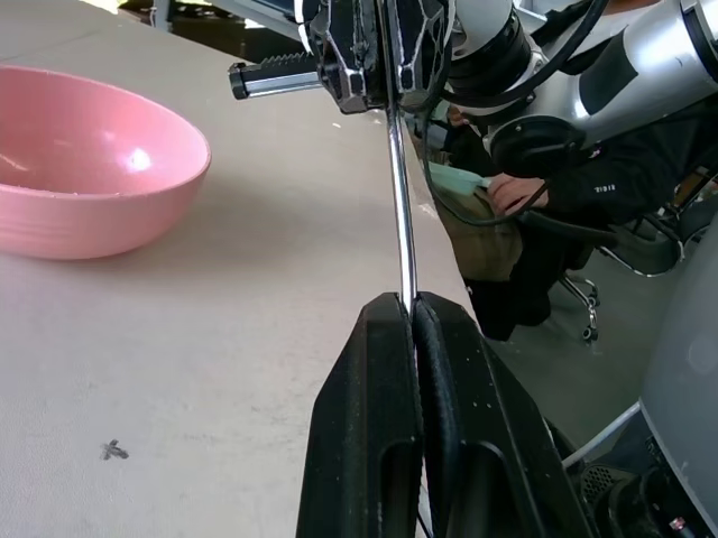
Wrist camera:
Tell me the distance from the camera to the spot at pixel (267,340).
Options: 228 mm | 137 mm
228 mm
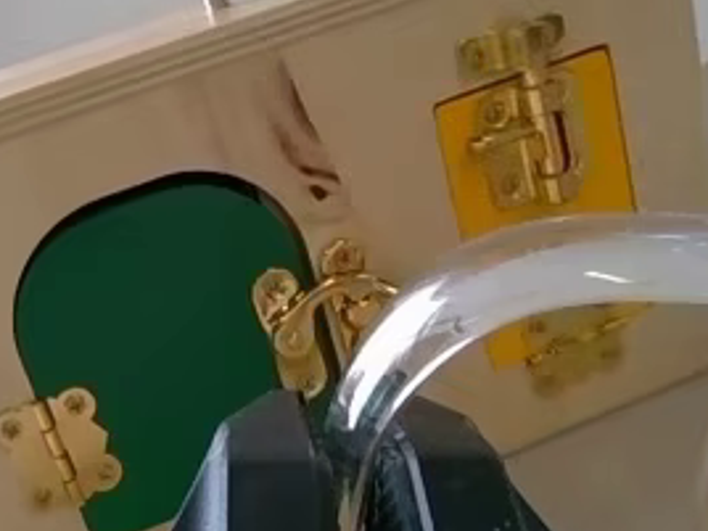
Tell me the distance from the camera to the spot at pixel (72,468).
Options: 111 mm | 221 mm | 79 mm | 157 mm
221 mm
